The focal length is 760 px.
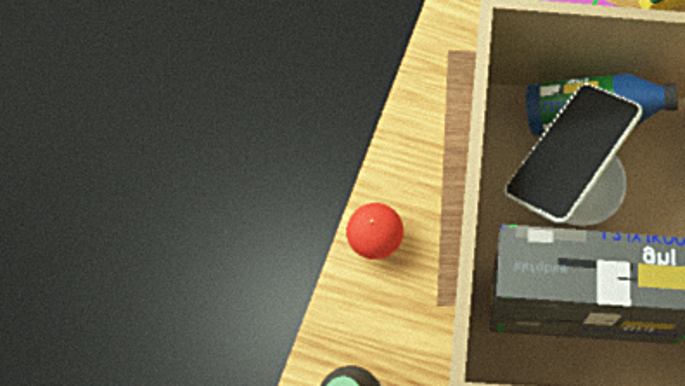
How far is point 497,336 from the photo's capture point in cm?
79.0

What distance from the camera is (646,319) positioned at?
26.29 inches

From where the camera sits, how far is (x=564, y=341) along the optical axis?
2.549ft

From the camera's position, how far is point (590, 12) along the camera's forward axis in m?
0.71

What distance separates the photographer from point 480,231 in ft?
2.72

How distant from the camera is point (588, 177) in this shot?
0.72m

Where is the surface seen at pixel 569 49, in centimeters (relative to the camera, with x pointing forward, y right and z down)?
(77.7, 24.3, -15.3)

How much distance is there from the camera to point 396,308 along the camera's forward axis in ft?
2.69

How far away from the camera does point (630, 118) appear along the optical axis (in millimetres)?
732

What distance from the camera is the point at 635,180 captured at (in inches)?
32.23

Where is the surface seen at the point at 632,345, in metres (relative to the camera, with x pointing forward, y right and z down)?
(0.764, 0.304, 0.161)
